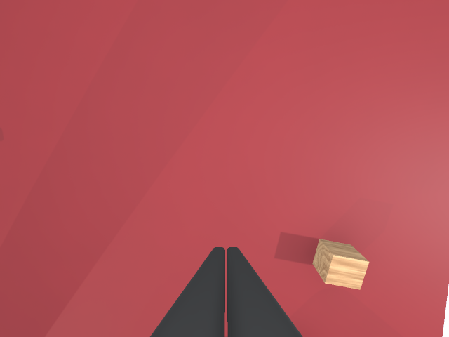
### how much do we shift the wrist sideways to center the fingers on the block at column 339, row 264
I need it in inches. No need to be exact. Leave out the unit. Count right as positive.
4

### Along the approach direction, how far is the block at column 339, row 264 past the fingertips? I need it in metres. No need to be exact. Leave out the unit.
0.10

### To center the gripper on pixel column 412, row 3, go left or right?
right

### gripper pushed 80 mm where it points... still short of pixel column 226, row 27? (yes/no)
Yes.

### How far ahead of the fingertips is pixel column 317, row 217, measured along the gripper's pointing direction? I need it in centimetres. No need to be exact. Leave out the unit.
13

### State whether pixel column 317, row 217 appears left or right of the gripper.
right

